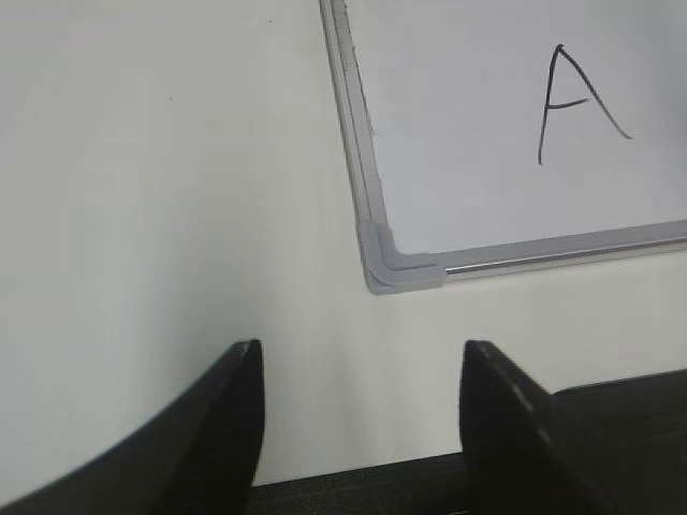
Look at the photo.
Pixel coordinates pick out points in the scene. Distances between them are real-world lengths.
Let me check the distance from the spot at pixel (56, 298) to the spot at pixel (171, 131). Roughly is fine.
About 0.14 m
Is the spot at pixel (171, 131) further back in the scene than the spot at pixel (493, 457)?
Yep
How far off is the spot at pixel (43, 291) from whoever took this picture? Roughly is fine.
About 0.33 m
What's the as-the-crow-flies distance from the spot at pixel (3, 108) to the spot at pixel (240, 482)? Roughly is fine.
About 0.39 m
quick q: the spot at pixel (56, 298) farther from cam than the spot at pixel (3, 108)?
Nope
Find the distance between the spot at pixel (56, 315) and the camera. Roughly is fine.
About 0.33 m
